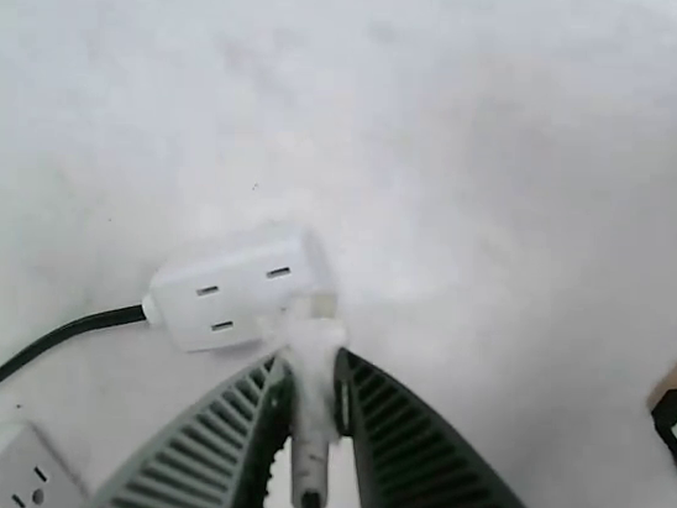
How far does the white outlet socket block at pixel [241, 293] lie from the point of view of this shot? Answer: 16.6 cm.
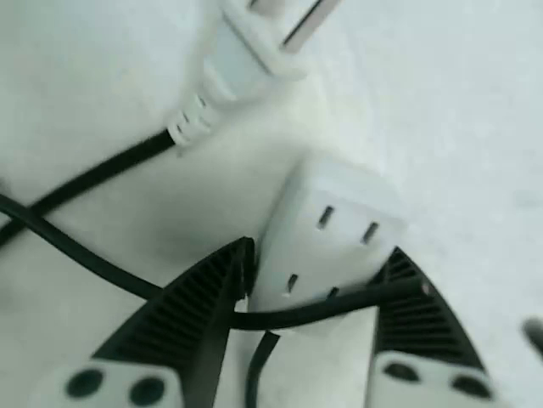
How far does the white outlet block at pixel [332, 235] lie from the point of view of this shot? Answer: 11.5 cm.
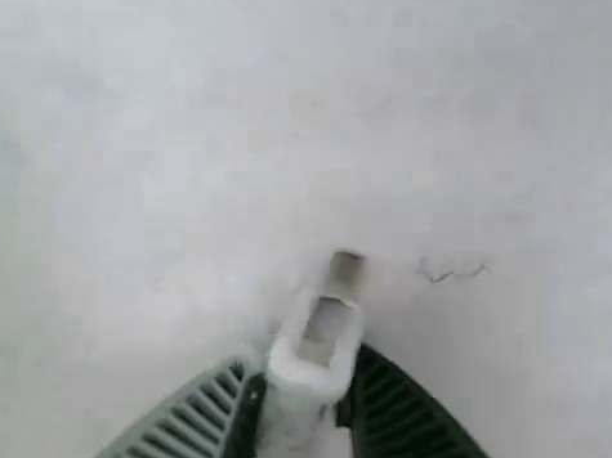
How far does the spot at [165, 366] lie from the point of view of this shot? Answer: 12.3 cm.
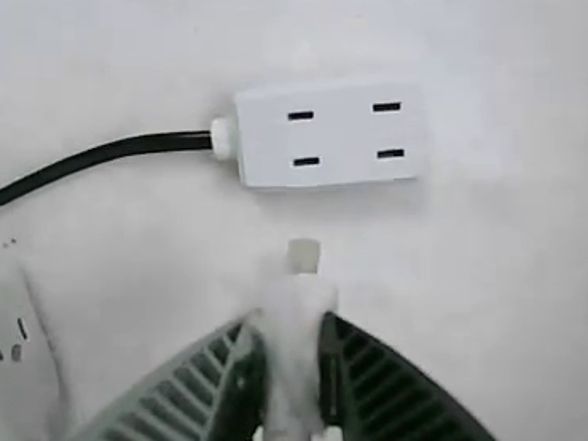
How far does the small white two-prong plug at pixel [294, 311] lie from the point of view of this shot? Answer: 13.9 cm.
